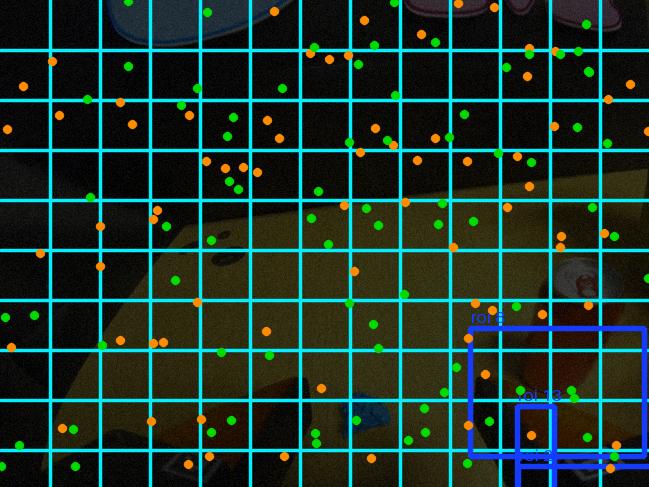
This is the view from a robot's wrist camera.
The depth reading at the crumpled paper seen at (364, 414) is 23.1 cm.
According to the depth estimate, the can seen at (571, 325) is 17.5 cm from the camera.
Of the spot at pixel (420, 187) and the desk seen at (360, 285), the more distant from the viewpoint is the spot at pixel (420, 187).
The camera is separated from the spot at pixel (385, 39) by 37.6 cm.
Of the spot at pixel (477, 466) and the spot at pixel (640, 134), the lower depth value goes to the spot at pixel (477, 466).
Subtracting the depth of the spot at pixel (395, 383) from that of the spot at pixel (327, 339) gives 6.1 cm.
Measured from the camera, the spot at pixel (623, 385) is 18.1 cm away.
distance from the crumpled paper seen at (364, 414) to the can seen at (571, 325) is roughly 16.2 cm
